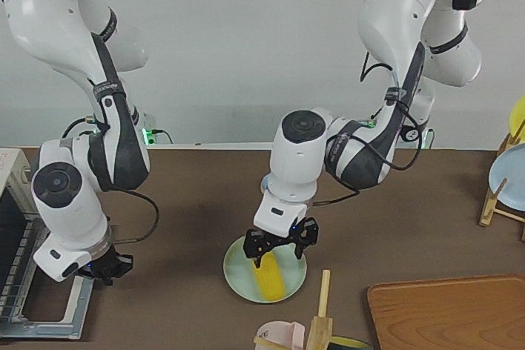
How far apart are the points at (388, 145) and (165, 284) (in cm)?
54.6
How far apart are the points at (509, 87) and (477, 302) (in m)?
1.274
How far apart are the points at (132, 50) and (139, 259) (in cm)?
50.1
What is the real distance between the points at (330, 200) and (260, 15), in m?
0.826
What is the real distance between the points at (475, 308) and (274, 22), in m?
1.179
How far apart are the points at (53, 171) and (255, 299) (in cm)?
48.5
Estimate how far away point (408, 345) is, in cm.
91.7
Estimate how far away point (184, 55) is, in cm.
168.9
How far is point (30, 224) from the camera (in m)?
1.032
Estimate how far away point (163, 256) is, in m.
1.041
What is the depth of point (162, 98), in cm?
184.1
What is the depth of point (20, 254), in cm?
98.8
